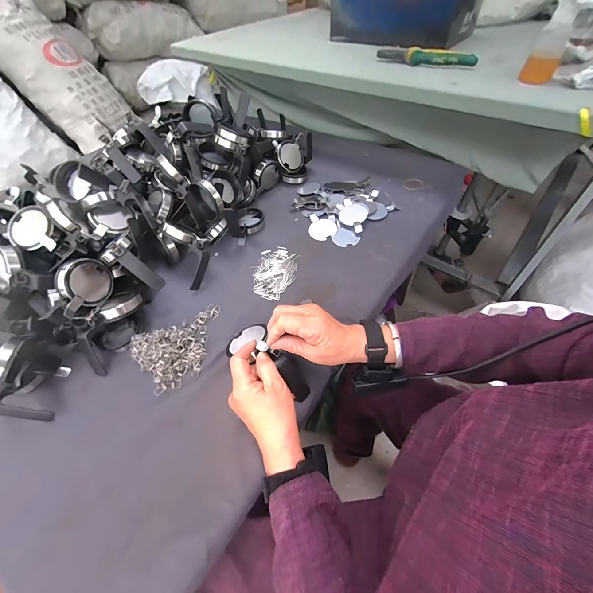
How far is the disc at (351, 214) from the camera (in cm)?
58.4
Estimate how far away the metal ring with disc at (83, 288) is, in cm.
43.0
